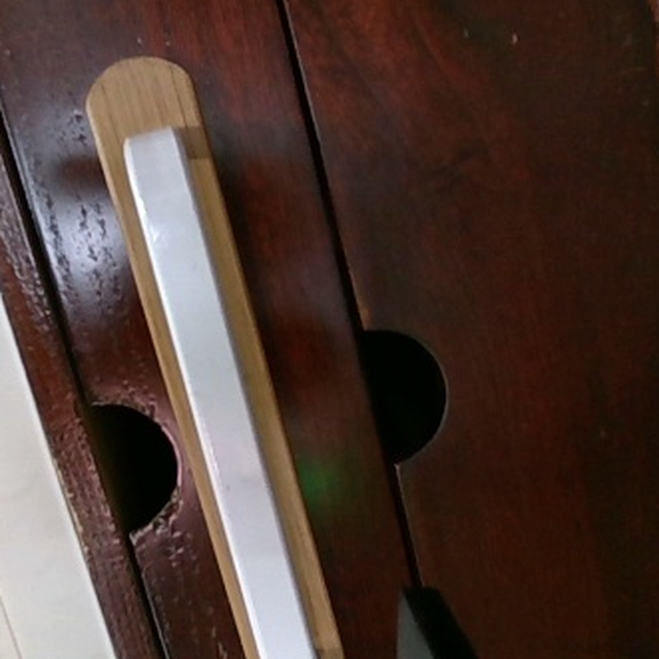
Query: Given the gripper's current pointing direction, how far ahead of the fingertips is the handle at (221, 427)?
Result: 3.2 cm
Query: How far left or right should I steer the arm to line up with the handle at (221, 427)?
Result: right by 1.2 cm
